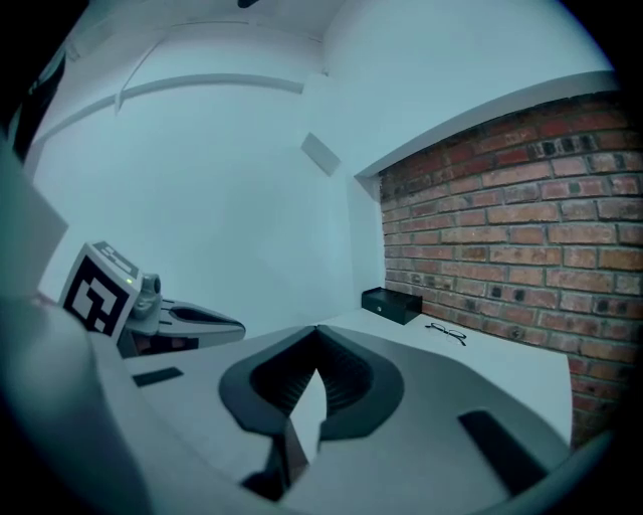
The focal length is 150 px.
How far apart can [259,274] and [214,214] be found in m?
0.331

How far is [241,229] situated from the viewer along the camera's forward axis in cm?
62.0

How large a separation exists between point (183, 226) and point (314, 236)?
0.612 meters

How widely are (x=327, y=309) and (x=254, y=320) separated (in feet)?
1.219

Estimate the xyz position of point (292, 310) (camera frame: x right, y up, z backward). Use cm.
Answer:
(-14.2, -27.4, -71.7)

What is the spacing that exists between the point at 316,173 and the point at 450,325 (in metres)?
0.919

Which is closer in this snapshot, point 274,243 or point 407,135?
point 407,135

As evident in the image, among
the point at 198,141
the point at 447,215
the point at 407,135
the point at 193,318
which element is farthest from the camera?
the point at 198,141

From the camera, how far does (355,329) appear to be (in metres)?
0.528

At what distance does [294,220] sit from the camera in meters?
0.720

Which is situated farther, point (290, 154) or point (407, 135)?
point (290, 154)

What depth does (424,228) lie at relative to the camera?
0.539 meters

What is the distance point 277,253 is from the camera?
2.257 ft

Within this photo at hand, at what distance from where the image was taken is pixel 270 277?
2.215 feet

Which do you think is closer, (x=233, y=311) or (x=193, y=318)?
(x=193, y=318)

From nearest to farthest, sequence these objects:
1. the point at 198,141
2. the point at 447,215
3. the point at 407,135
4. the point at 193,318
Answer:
the point at 193,318 < the point at 407,135 < the point at 447,215 < the point at 198,141

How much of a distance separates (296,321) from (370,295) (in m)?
0.384

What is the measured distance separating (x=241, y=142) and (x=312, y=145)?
35.8 centimetres

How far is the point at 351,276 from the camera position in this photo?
2.273ft

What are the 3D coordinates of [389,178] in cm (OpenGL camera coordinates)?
(33.3, 37.5, -66.7)

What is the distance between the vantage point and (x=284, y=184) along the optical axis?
696mm

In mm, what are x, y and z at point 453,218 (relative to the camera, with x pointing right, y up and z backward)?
(464, 126, -428)

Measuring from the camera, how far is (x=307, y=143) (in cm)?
67.2
